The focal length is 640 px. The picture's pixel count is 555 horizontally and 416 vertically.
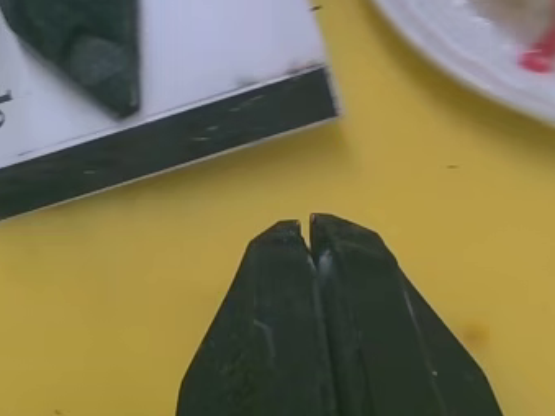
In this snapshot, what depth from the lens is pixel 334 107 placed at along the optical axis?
13.8 cm

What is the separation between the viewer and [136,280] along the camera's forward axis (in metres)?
0.13

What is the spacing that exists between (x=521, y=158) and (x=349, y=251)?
87mm

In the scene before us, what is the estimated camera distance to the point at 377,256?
3.20 inches

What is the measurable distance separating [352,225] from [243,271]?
19 millimetres

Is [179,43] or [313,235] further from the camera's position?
[179,43]

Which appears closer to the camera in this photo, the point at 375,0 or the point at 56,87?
the point at 56,87

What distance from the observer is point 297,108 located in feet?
0.45

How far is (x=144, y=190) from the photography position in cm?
13.9

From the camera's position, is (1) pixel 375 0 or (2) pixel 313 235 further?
(1) pixel 375 0

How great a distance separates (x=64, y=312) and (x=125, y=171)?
3.1cm

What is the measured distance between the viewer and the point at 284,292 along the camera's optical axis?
75mm

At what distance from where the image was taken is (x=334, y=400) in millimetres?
65

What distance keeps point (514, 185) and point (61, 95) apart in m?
0.10

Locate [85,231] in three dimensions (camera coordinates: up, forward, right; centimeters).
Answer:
(-0.5, 13.4, -4.0)

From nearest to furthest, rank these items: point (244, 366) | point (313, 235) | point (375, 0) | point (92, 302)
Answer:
point (244, 366) → point (313, 235) → point (92, 302) → point (375, 0)

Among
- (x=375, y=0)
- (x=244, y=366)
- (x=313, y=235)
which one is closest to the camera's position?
(x=244, y=366)

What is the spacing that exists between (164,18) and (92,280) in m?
0.06

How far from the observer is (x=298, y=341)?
0.07 metres

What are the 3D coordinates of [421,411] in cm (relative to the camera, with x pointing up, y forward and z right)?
(-1.9, 6.2, 1.4)

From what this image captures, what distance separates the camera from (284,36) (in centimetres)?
13.8

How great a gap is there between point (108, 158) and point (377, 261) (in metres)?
0.07

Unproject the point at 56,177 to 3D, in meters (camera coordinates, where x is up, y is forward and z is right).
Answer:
(0.006, 0.132, -0.046)
